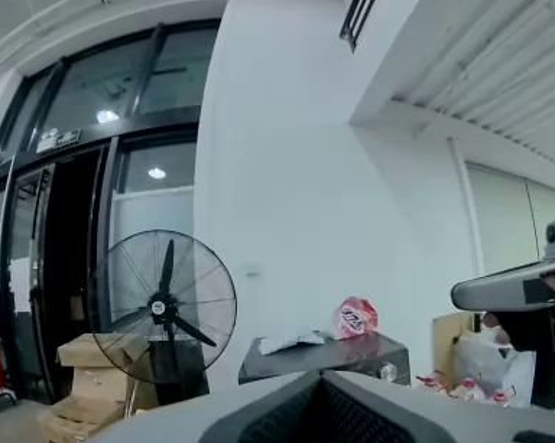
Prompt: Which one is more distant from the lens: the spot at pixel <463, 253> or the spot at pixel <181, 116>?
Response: I think the spot at pixel <181, 116>.

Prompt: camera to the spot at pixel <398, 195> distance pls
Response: It's roughly 1.61 m from the lens.

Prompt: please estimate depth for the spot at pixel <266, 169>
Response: 1.60 m from the camera.

